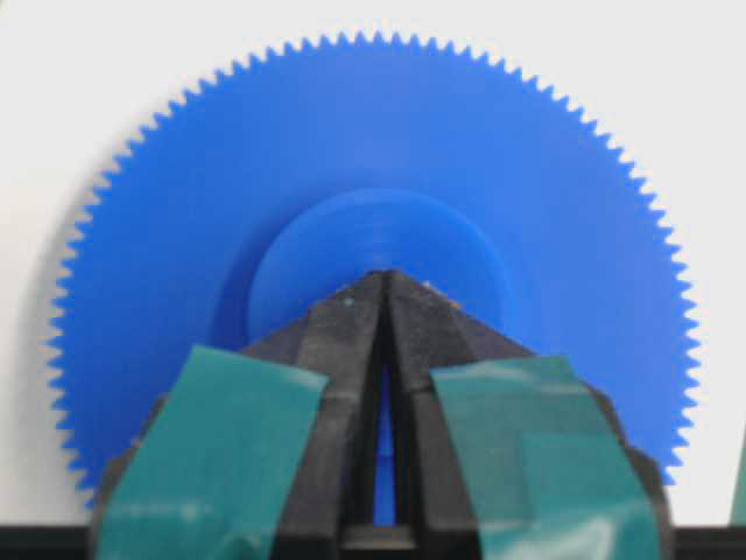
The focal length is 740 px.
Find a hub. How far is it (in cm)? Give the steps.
Position in the image: (380, 252)
Edges: (258, 267), (500, 256)
Size in the image = √((500 - 258)² + (267 - 256)²) = 242 px
True size ≈ 5.0 cm
Distance from the camera = focal length × true size / size in the image = 740 × 5.0 / 242 = 15.3 cm
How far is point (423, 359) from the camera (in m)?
0.102
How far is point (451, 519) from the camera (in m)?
0.065
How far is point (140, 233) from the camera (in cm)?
14.9
